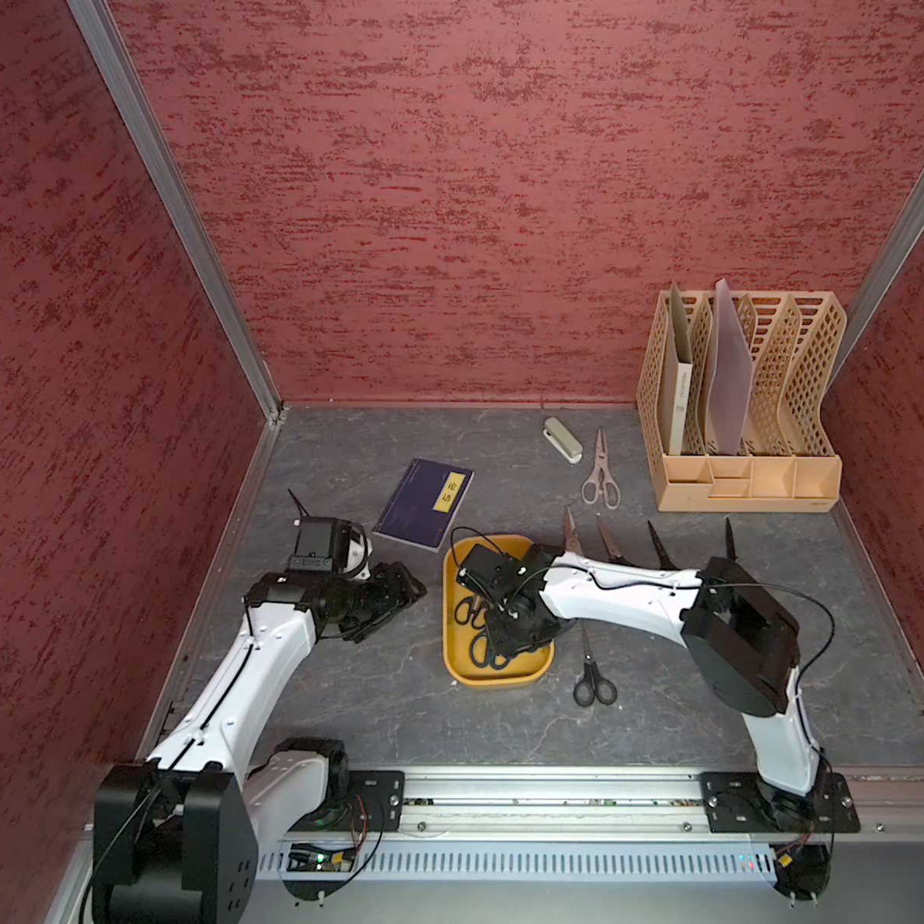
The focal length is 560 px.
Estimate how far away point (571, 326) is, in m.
1.116
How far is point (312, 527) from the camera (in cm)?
67.0
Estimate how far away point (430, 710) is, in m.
0.836
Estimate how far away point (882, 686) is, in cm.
86.3
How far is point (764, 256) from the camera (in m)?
0.994
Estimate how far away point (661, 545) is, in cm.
101.3
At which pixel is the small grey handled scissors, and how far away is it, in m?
(594, 686), 0.853 m
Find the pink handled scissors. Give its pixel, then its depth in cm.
(602, 487), 108.4 cm
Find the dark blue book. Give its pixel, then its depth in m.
(420, 512), 1.046 m
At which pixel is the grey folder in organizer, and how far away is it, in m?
(728, 391), 1.047 m
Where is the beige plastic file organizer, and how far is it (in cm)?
(730, 393), 104.8 cm
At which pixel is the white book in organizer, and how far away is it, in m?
(681, 368), 0.880 m
